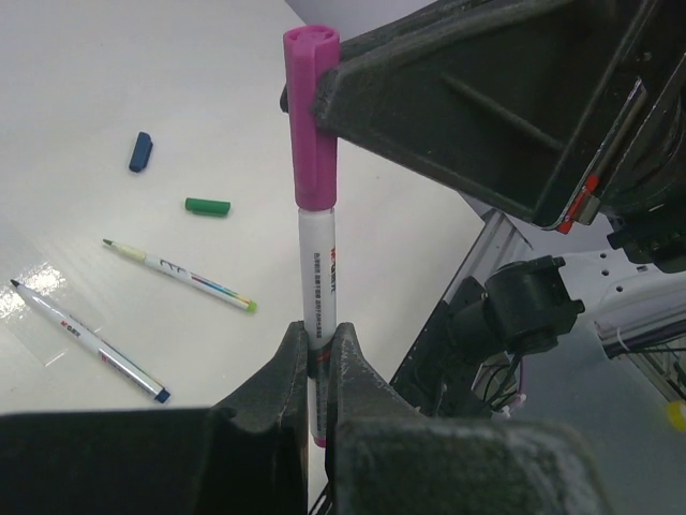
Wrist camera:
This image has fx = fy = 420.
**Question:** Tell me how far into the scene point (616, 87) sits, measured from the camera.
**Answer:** About 4.7 in.

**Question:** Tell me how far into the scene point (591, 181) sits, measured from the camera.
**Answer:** About 5.0 in.

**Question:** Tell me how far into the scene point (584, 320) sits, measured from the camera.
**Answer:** About 15.3 in.

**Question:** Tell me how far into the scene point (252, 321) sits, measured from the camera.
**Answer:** About 14.8 in.

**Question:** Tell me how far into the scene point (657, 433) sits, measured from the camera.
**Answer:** About 26.0 in.

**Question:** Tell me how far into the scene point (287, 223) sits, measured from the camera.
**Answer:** About 17.7 in.

